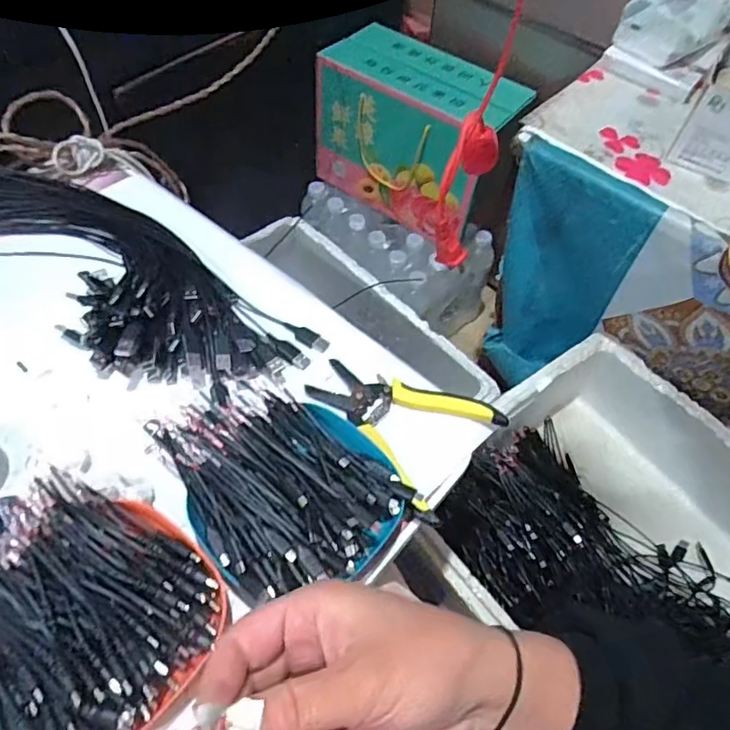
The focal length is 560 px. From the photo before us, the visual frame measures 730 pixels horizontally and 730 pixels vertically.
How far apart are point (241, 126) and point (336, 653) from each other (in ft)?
3.200

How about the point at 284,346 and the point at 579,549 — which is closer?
the point at 284,346

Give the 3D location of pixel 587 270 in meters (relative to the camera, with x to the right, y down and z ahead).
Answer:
(0.301, -0.128, 0.754)

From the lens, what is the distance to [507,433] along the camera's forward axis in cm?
80.6

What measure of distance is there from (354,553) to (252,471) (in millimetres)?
92

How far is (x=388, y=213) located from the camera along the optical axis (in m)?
1.026

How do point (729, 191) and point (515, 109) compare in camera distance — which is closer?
point (729, 191)

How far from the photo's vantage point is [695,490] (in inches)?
31.89

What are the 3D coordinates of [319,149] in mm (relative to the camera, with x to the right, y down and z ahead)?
(-84, -399, 1031)

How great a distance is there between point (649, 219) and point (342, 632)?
0.584 metres

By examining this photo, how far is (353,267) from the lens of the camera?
955mm

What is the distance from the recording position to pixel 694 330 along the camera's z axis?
70.0 centimetres

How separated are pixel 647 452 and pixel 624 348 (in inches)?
6.85

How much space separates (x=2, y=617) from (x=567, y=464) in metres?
0.727

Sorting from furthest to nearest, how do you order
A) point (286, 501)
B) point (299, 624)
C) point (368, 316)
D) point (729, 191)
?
1. point (368, 316)
2. point (729, 191)
3. point (286, 501)
4. point (299, 624)

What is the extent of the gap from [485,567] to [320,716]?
0.487 meters

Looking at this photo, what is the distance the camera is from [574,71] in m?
0.812

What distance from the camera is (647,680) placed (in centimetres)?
62.5

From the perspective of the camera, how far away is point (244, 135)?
102.1 cm

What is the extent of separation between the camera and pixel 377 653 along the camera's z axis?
0.745 ft

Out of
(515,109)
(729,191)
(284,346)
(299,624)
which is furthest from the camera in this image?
(515,109)

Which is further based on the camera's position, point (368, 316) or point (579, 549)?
point (368, 316)

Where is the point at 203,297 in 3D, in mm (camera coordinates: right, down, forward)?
(-147, -61, 507)
